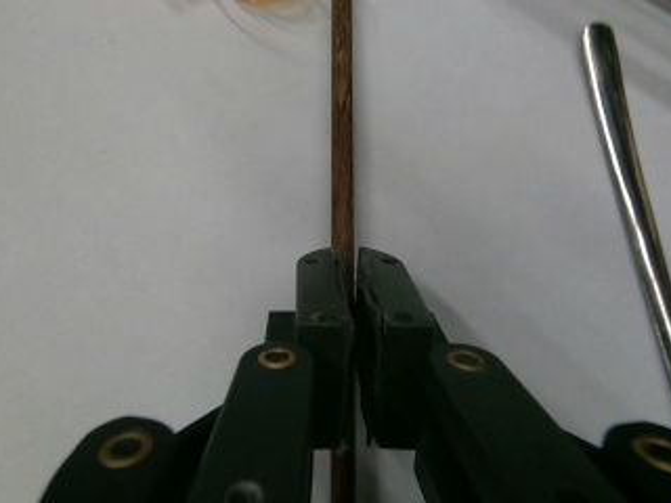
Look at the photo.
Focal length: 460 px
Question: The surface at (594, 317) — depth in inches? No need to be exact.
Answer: 4 inches

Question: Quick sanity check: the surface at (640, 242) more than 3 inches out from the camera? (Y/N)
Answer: Y

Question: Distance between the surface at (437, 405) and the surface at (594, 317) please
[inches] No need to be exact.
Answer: 3 inches

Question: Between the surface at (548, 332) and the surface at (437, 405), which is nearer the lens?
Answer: The surface at (437, 405)

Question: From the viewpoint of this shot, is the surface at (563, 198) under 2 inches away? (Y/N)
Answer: N

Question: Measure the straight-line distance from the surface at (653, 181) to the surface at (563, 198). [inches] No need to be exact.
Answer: 1 inch

